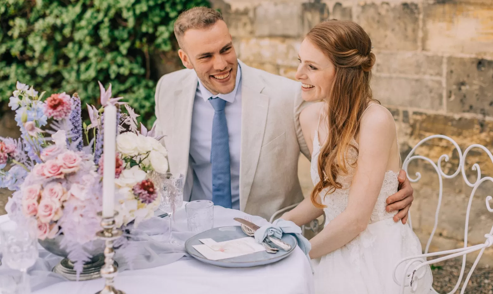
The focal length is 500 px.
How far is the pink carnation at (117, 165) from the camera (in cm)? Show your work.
Edges: (98, 165), (123, 165)
True size ≈ 7.0 cm
Apparent size = 123 − 98 = 25 px
Distance from the camera = focal length × true size / apparent size = 500 × 7.0 / 25 = 140.0 cm
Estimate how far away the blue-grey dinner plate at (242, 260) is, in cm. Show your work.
Edges: (184, 245), (297, 245)
True size ≈ 36.6 cm
Apparent size = 297 − 184 = 113 px
Distance from the camera = focal length × true size / apparent size = 500 × 36.6 / 113 = 161.9 cm
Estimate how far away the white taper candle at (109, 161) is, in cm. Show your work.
Edges: (110, 104), (108, 218)
True size ≈ 27.3 cm
Apparent size = √((110 − 108)² + (218 − 104)²) = 114 px
Distance from the camera = focal length × true size / apparent size = 500 × 27.3 / 114 = 119.7 cm
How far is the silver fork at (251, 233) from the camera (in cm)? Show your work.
Edges: (240, 224), (276, 252)
True size ≈ 15.3 cm
Apparent size = √((276 − 240)² + (252 − 224)²) = 46 px
Distance from the camera = focal length × true size / apparent size = 500 × 15.3 / 46 = 166.3 cm
